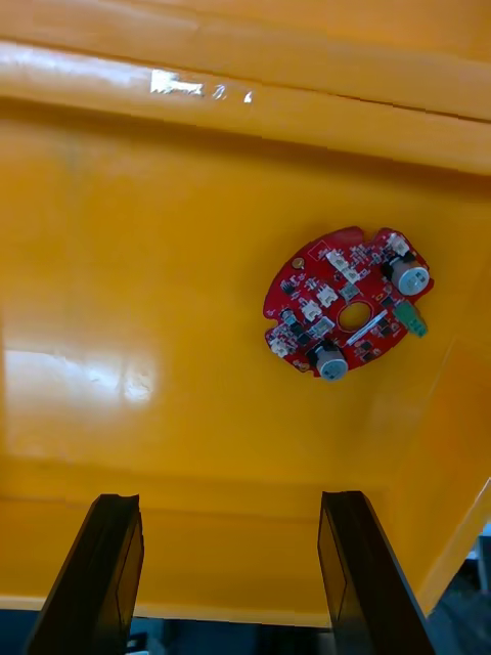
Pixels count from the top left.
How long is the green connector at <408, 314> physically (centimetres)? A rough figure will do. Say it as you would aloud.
two centimetres
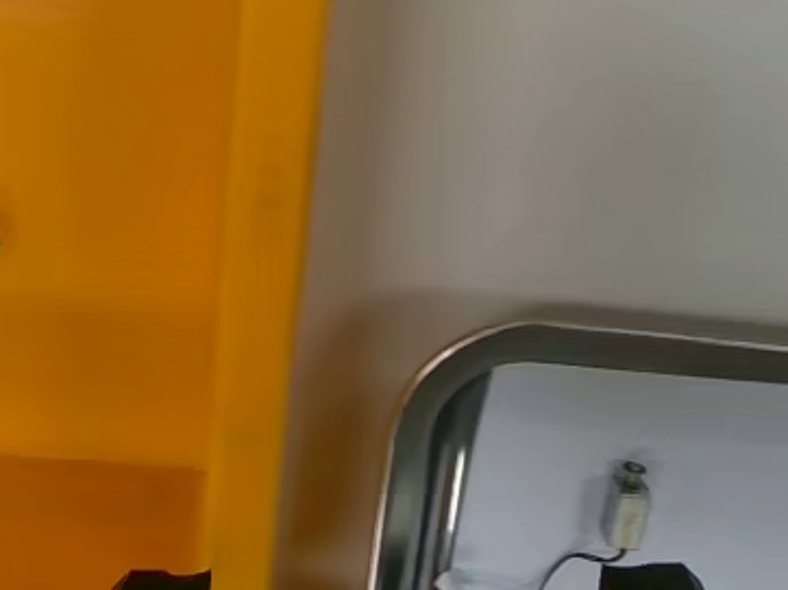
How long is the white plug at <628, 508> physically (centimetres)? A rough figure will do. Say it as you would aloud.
three centimetres
